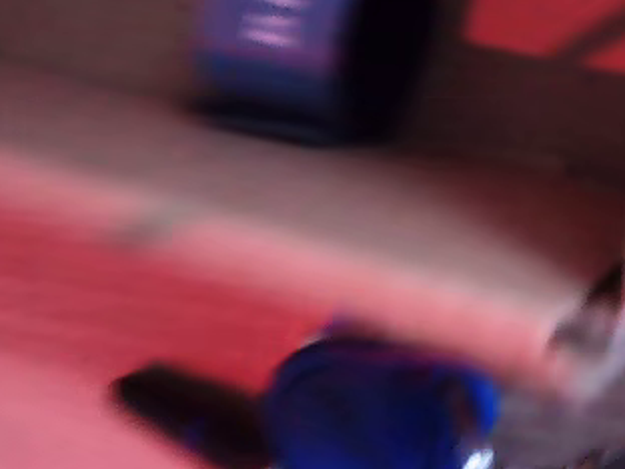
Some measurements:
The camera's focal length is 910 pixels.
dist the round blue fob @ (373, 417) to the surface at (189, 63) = 7.0 centimeters.
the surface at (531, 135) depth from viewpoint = 13.5 centimeters.
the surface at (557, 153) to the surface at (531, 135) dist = 0.5 centimeters.
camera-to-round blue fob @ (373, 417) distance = 13.8 centimeters.
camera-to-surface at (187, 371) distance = 17.3 centimeters.
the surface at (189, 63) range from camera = 16.5 centimeters.
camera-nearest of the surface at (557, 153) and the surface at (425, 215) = The surface at (425, 215).
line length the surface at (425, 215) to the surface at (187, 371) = 9.0 centimeters.
